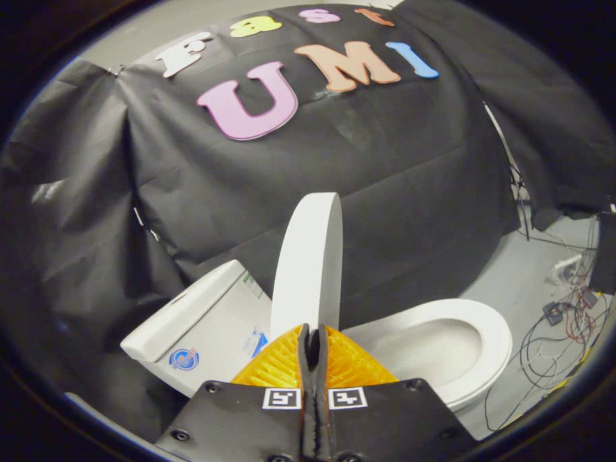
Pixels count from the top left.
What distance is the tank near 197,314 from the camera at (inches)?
10.9 inches
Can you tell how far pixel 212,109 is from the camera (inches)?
22.2 inches
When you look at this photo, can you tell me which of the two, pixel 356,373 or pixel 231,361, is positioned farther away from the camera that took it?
pixel 231,361
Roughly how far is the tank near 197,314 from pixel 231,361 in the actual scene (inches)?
4.0 inches
